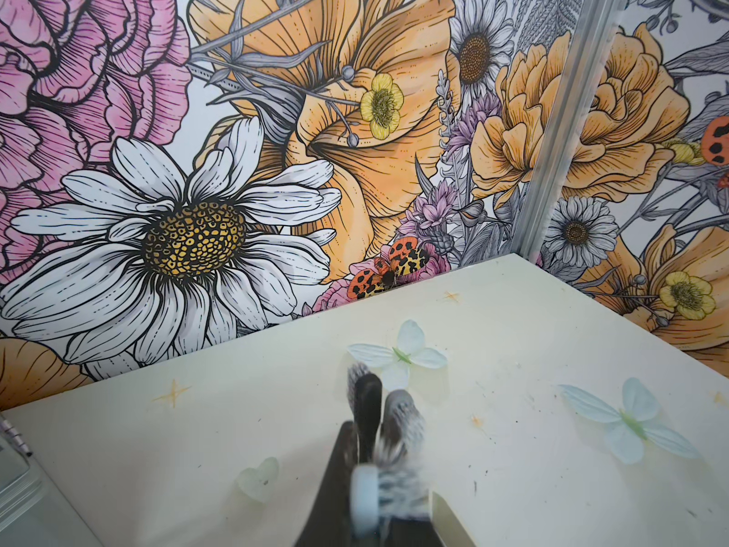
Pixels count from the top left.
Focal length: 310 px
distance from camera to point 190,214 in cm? 31.8 cm.
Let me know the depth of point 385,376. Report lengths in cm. 35.5 cm.
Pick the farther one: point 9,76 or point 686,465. Point 686,465.
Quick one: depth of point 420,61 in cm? 35.5 cm.
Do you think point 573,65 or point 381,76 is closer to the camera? Point 381,76.
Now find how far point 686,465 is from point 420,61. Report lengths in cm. 46.8 cm.
